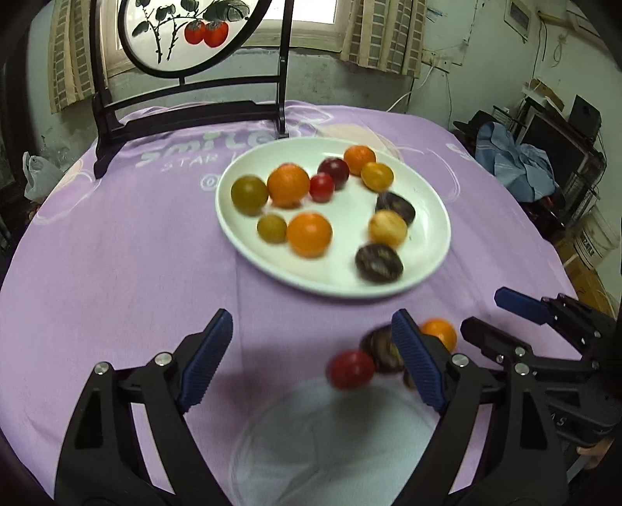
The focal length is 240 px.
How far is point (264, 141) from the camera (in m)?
0.352
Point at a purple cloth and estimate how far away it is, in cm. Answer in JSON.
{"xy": [126, 262], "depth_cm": 18.8}
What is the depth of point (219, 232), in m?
0.225
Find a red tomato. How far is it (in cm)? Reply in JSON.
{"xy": [350, 369], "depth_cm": 13.7}
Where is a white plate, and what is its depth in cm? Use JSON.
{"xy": [331, 274], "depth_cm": 20.4}
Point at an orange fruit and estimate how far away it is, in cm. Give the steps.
Pixel: (310, 231)
Edges: (286, 234), (332, 234)
Span in the image = 332 - 286 = 46 px
Actual span: about 3.8 cm
Distance = focal length * actual span / span in the image = 240 * 3.8 / 46 = 19.8 cm
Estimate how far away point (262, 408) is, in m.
0.134
